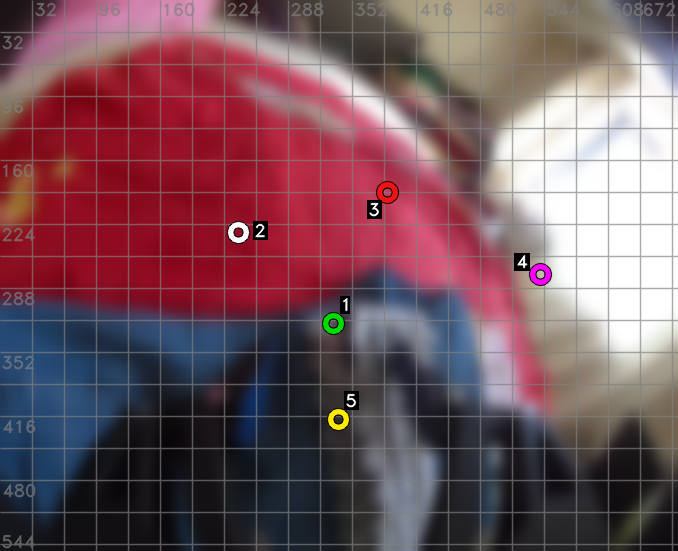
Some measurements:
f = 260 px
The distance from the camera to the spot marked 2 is 14.1 centimeters.
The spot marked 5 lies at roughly 9.9 centimeters from the camera.
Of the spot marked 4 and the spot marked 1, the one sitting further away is the spot marked 4.
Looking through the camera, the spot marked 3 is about 31.9 centimeters away.
